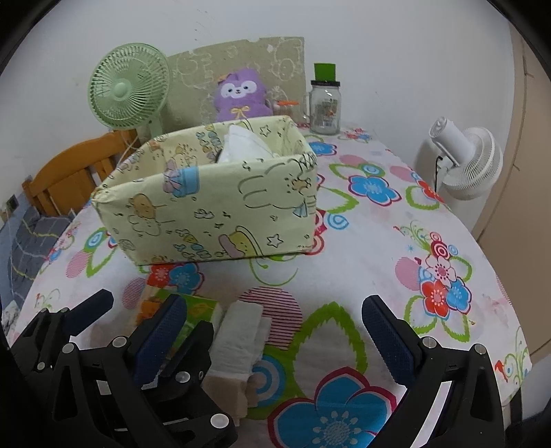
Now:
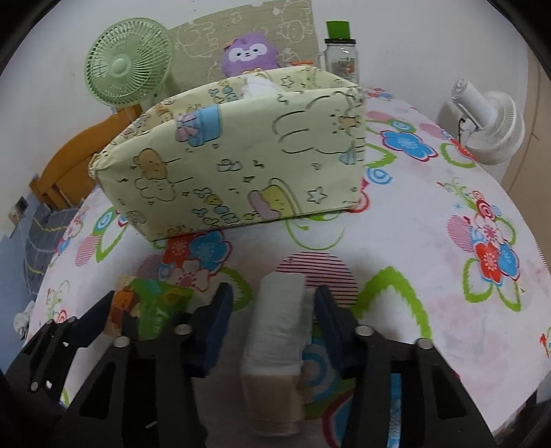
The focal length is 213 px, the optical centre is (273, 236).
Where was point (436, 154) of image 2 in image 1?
[399, 198]
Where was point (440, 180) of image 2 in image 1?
[397, 224]
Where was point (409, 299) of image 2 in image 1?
[348, 330]
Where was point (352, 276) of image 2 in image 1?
[299, 308]
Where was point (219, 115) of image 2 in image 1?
[198, 176]
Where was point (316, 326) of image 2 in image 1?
[265, 346]
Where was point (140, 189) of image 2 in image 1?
[132, 223]
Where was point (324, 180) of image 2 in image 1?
[281, 229]
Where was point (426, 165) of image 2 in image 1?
[387, 210]
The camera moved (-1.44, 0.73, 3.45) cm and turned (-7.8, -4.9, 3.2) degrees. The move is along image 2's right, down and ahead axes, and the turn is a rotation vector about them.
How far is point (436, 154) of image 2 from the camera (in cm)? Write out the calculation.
Match in image 1: (399, 198)
Lens distortion: too large to triangulate
Depth by eye ≈ 19.8 cm
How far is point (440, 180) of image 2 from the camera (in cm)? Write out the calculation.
Match in image 1: (397, 224)
Lens distortion: too large to triangulate
Depth by eye ≈ 16.9 cm
